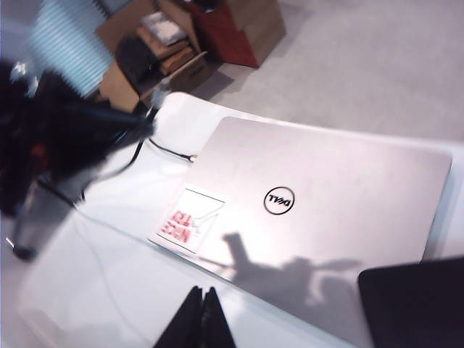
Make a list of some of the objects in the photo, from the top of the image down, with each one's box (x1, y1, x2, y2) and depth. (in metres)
open cardboard box: [96, 0, 210, 112]; 1.949 m
red cardboard box: [188, 0, 286, 67]; 1.604 m
silver laptop: [151, 118, 452, 347]; 0.391 m
black flat device: [358, 257, 464, 348]; 0.287 m

